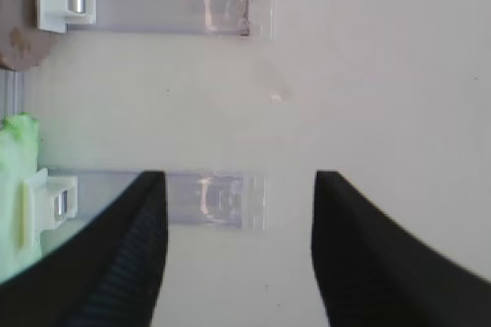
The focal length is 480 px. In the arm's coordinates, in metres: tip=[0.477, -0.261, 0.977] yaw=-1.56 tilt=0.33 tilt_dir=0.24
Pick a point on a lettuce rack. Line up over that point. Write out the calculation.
Lettuce rack: at (209, 198)
Where the gripper would land: (260, 125)
Offset right in the picture ≈ -0.034 m
Offset up in the picture ≈ -0.050 m
Picture right, in the arm's axes = (cos(yaw), sin(yaw)) = (cos(-1.56), sin(-1.56)) = (0.011, -1.000)
Picture up, in the arm's axes = (-sin(yaw), cos(yaw)) = (1.000, 0.011)
Move = offset right · picture right + offset up · picture up = -0.034 · (0.011, -1.000) + (-0.050) · (1.000, 0.011) = (-0.050, 0.033) m
New position = tip + move = (0.477, -0.261) + (-0.050, 0.033) = (0.427, -0.228) m
Length of the move = √((-0.050)² + 0.033²) = 0.060 m
Already lined up (within 0.02 m)? 0.060 ≥ 0.02, so no
